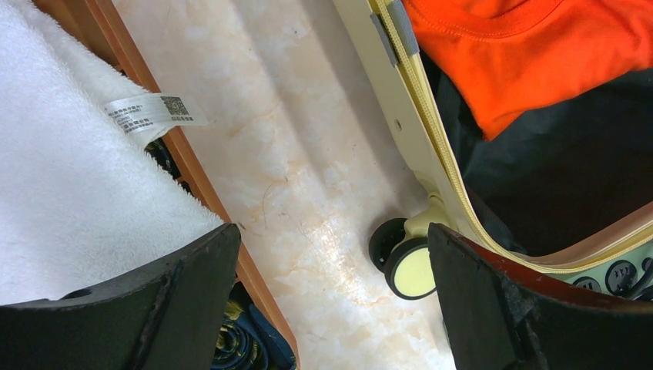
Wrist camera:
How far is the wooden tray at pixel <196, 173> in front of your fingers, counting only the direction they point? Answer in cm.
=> 8.7
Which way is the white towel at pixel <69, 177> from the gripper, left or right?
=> left
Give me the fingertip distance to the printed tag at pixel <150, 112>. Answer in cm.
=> 14.1
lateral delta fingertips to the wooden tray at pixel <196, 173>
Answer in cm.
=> left: 10.3
